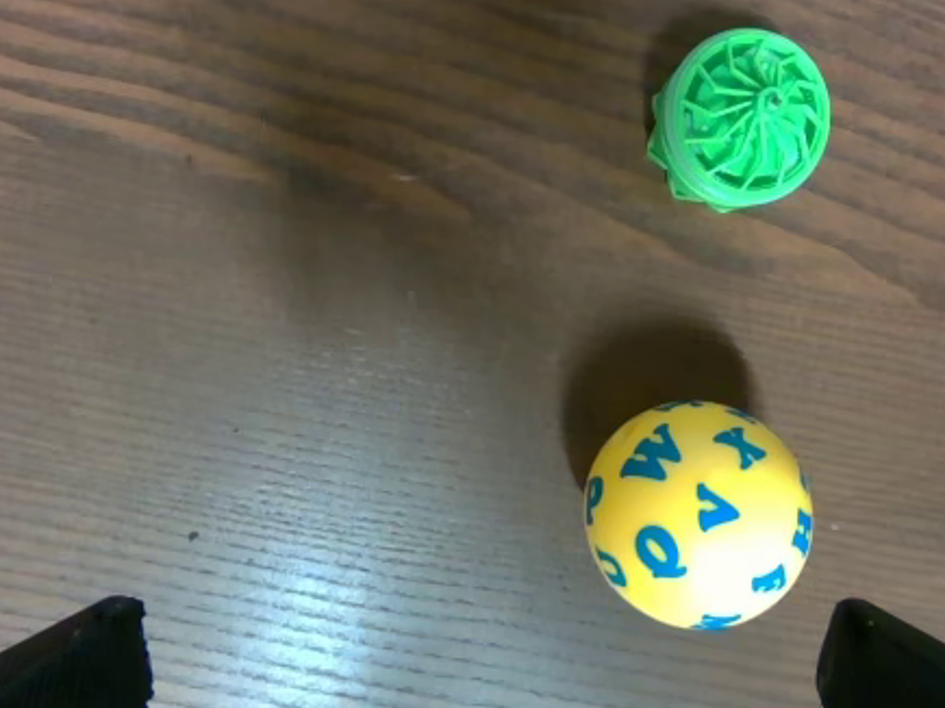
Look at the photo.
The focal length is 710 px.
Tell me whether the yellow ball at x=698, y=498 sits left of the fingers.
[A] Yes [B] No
[B]
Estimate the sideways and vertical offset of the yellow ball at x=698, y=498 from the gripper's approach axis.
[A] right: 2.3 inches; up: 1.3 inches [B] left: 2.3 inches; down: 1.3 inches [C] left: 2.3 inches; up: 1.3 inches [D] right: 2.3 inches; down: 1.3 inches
[D]
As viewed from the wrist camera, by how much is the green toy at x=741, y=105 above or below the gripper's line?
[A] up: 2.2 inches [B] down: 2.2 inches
[A]
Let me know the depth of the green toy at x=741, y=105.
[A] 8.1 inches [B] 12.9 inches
[A]
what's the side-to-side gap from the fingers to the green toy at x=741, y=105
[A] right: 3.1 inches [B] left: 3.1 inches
[A]
